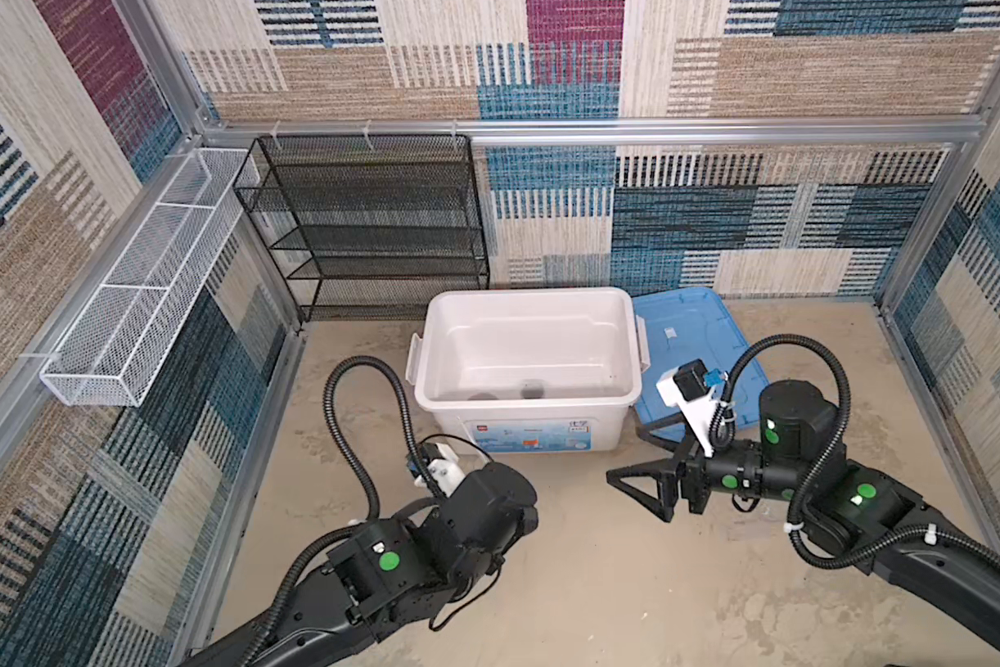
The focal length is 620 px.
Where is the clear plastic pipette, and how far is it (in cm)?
(526, 561), 90.3 cm
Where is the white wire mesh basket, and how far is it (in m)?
(117, 348), 0.717 m
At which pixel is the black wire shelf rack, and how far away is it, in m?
(353, 226), 1.122 m
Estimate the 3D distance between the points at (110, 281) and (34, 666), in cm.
42.1
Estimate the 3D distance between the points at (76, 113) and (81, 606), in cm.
57.5
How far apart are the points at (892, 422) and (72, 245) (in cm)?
120.3
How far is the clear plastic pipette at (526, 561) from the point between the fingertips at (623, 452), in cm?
30.1
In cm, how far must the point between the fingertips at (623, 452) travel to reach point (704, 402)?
12.7
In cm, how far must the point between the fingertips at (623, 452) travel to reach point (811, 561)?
22.9
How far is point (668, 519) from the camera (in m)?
0.630
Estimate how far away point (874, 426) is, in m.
1.059
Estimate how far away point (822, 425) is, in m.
0.538
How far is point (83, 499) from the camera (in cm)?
72.3
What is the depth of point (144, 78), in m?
0.857
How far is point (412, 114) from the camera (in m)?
0.965
